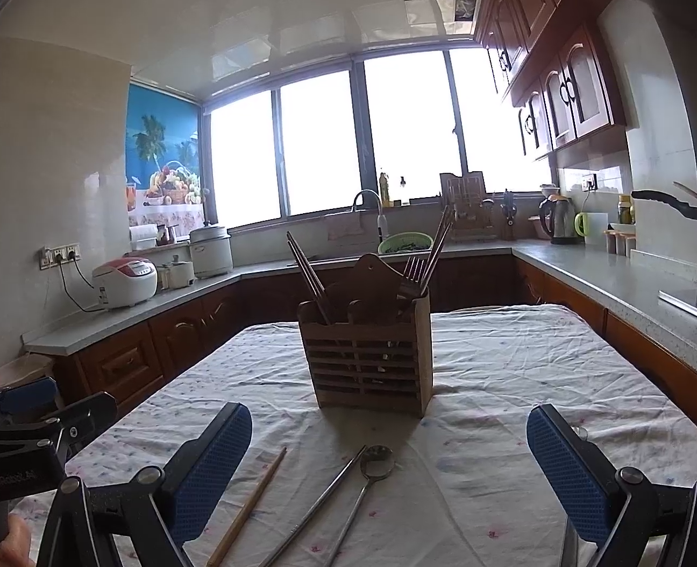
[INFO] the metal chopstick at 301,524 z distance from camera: 21.6 cm
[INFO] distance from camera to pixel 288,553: 18.8 cm
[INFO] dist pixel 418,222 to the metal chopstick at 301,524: 194.7 cm
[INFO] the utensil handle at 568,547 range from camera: 13.5 cm
